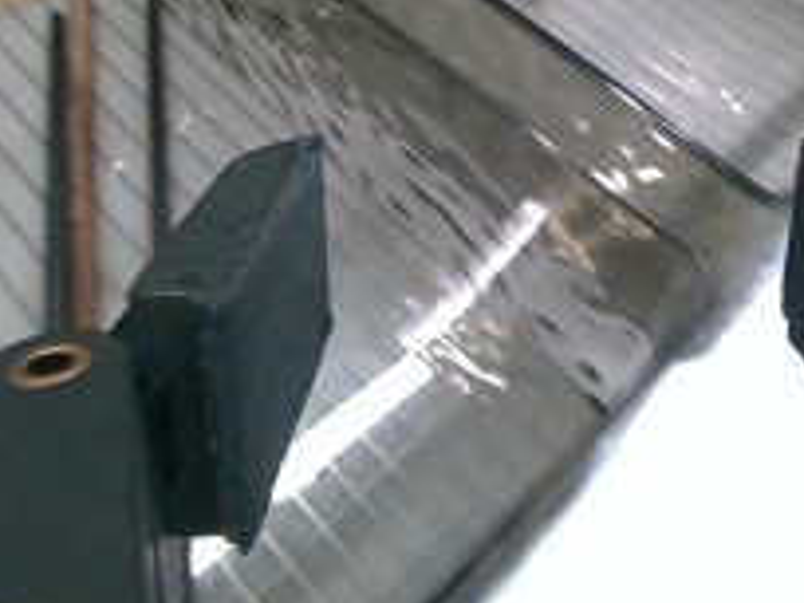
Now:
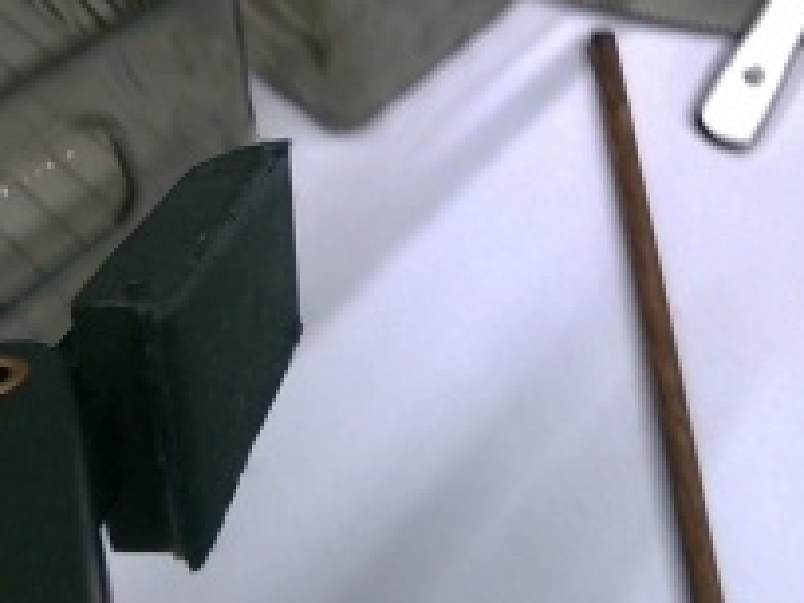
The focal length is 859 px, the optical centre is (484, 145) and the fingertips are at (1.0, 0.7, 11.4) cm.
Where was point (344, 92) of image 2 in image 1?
[700, 305]
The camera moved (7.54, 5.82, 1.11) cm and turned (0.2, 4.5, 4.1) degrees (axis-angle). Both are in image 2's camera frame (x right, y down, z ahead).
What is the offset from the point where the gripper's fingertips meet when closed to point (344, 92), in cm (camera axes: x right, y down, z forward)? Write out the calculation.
Match in image 1: (700, 305)
Lens distortion: small
Corrected for the turn = (700, 305) rotated by (-0.2, -4.5, -4.1) degrees = (640, 292)
Disparity in x = 640 - 344 = 296 px
Pixels from centre = 640 - 484 = 156 px
Depth = (focal length × move right - pixels from centre × move ahead) / disparity = (859 × 7.54 - 156 × 1.11) / 296 = (6476.86 - 173.16) / 296 = 6303.7 / 296 = 21.3 cm
Right of the camera = (x - centre x) × depth / focal length = (344 - 484) × 21.3 / 859 = -3.5 cm
Down from the camera = (y - centre y) × depth / focal length = (92 - 145) × 21.3 / 859 = -1.3 cm
From the fingertips = (right, down, depth) - fingertips = (-3.5, -1.3, 21.3) - (1.0, 0.7, 11.4) = (-4.5, -2.0, 9.9) cm
Between the fingers? no
